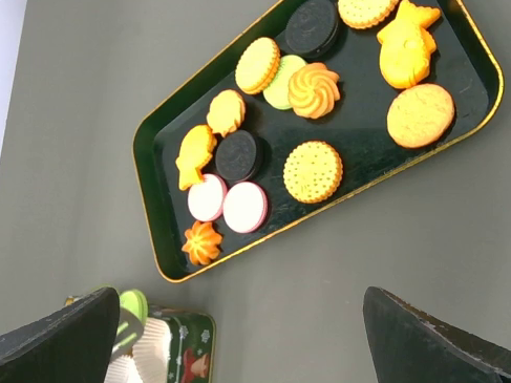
How much more must the gripper move forward for its fingers to be level with the dark round cookie at pixel (312, 27) in centimetres? Roughly is fine. Leave out the unit.

26

Would you need to slide right to line up with the black tray at pixel (466, 68)? True or false?

true

What direction, left or right, puts the gripper in line with the dark round cookie at pixel (312, 27)?

right

Left or right of the claw is the orange star cookie at pixel (200, 247)?

left

